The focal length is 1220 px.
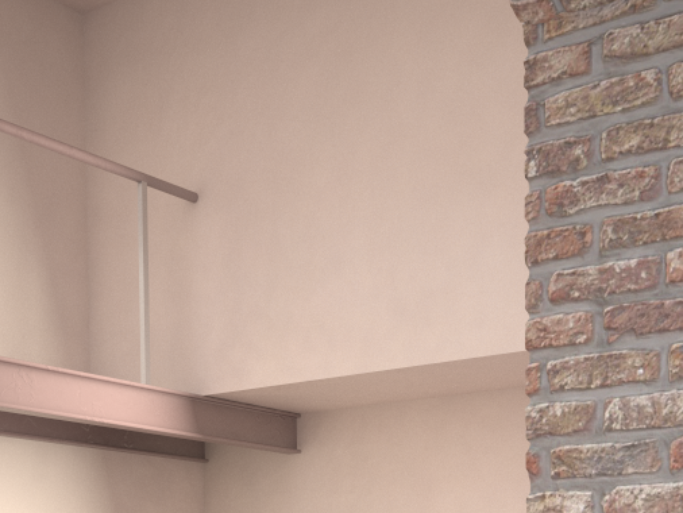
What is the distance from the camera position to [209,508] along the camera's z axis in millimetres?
6982

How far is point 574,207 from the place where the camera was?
228 cm

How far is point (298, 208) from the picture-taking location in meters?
6.01

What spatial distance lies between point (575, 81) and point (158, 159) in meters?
4.53

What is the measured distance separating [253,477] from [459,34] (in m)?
2.58

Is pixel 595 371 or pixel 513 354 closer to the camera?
pixel 595 371

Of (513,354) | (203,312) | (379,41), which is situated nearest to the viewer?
(513,354)

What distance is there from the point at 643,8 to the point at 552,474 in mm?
803

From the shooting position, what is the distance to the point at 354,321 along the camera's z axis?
18.6ft

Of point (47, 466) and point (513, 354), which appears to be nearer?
point (513, 354)

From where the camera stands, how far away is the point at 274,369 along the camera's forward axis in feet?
19.4

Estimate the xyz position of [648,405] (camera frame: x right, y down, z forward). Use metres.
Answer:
(0.52, 0.23, 2.09)

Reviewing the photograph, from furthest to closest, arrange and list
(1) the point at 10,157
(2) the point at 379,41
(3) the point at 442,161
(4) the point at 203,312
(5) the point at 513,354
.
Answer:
(1) the point at 10,157 → (4) the point at 203,312 → (2) the point at 379,41 → (3) the point at 442,161 → (5) the point at 513,354

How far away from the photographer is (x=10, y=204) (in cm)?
663

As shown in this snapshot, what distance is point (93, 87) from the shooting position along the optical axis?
7104 mm

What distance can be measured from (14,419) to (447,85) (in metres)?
2.57

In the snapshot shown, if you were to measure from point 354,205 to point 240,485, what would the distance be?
189 centimetres

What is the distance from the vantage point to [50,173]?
686cm

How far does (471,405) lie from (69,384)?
183 centimetres

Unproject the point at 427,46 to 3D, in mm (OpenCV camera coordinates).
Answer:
(378, -844, 5707)

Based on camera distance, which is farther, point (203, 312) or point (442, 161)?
point (203, 312)

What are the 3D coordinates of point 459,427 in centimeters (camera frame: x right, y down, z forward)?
(55, 78, 600)

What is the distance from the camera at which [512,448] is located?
5780 mm
